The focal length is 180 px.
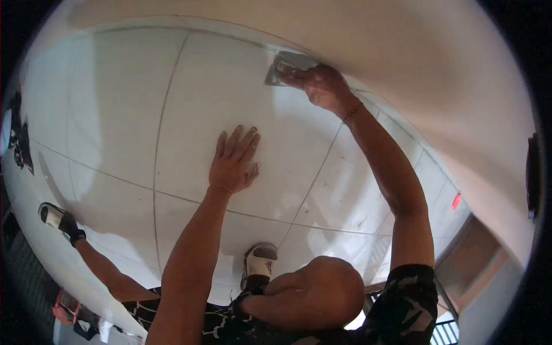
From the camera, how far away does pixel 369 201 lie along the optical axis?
53.1 cm

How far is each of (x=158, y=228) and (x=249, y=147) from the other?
1.253ft

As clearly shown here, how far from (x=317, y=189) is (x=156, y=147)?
42.5 cm

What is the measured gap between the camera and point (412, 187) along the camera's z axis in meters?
0.226

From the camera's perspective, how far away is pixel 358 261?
710mm

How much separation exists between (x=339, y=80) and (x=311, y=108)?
11.9 centimetres

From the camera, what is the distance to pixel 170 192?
0.411 metres

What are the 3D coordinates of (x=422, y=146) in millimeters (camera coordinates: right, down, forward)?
(555, -113, 454)

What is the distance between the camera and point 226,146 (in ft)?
1.204

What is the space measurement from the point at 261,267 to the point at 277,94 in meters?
0.507

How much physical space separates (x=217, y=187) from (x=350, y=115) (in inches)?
12.00

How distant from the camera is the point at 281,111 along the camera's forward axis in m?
0.368

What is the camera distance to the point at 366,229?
23.58 inches

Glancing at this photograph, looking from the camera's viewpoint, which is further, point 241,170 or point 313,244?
point 313,244

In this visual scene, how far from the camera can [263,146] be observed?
39.8 centimetres

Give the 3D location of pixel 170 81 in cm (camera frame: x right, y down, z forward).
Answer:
(-21.1, -20.4, 29.2)

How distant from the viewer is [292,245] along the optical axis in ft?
1.818

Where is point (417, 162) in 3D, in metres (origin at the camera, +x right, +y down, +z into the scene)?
(0.558, -0.057, 0.491)

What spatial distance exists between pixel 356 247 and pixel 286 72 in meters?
0.700
